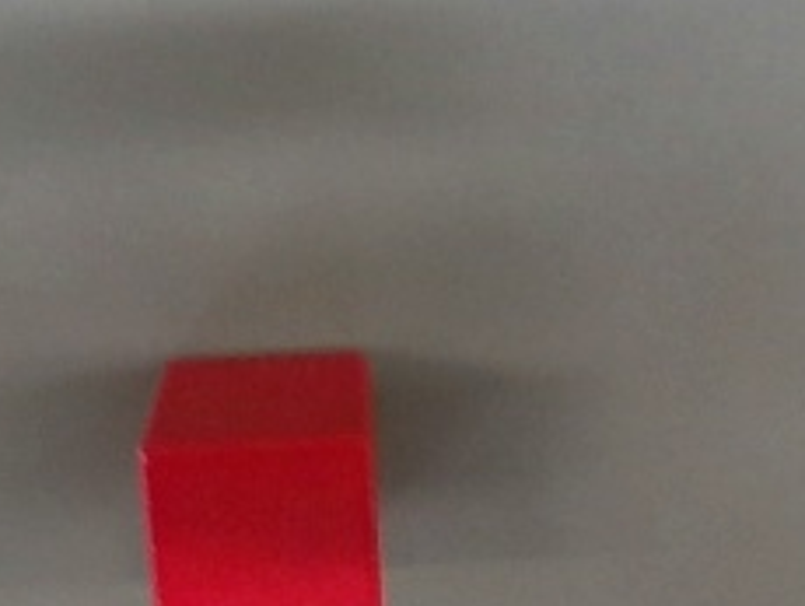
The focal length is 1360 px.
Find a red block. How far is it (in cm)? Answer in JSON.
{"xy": [260, 439], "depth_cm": 28.0}
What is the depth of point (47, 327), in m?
0.324
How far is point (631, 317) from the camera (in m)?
0.325
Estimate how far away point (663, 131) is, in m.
0.314
